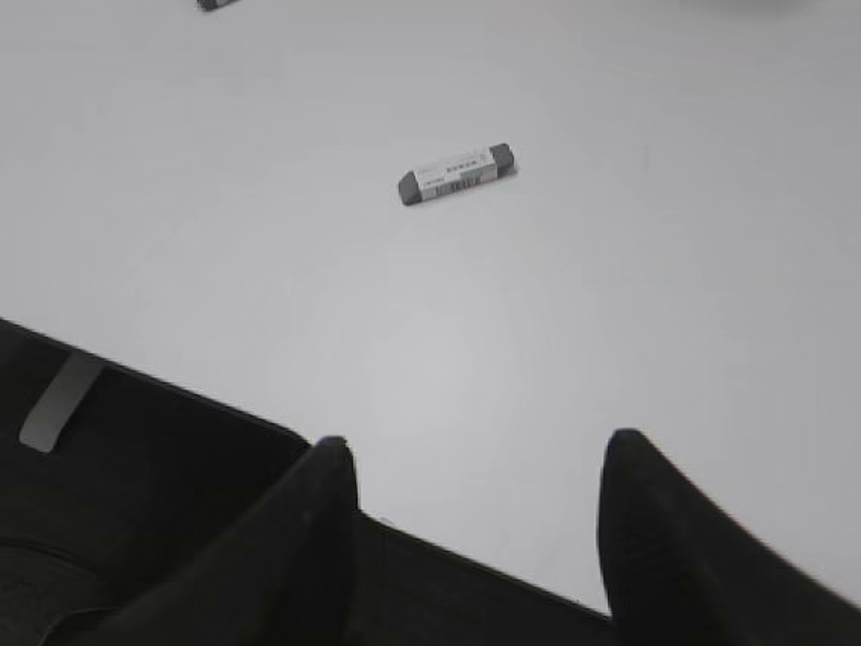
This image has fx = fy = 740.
From fingertips to the eraser located at [476, 167], what's the distance?
Answer: ~301mm.
